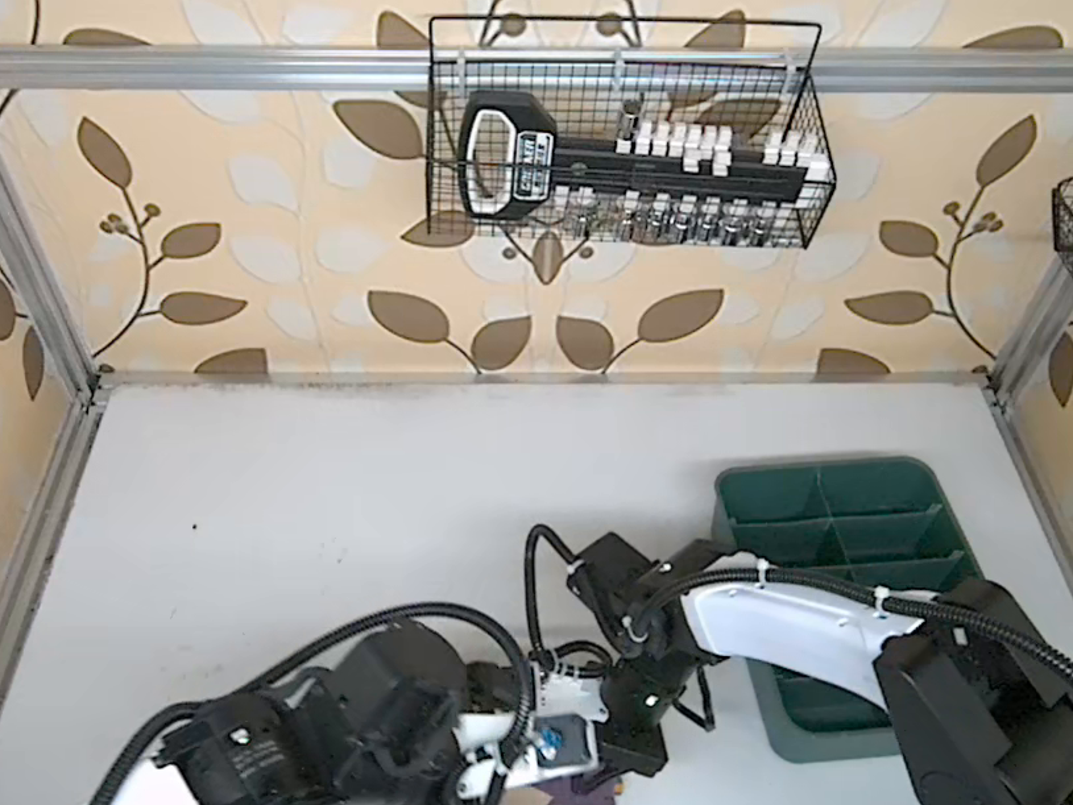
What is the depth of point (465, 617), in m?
0.619
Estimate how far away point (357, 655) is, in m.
0.543
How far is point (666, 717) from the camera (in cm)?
82.2
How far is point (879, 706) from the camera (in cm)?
52.4
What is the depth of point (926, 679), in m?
0.516
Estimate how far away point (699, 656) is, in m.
0.685
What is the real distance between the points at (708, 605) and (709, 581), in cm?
1.9
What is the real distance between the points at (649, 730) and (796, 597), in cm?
25.3
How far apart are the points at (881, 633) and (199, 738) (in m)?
0.383
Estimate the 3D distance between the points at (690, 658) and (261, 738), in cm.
31.8
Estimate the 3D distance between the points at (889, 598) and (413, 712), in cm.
28.1
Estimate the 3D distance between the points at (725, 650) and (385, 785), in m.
0.247
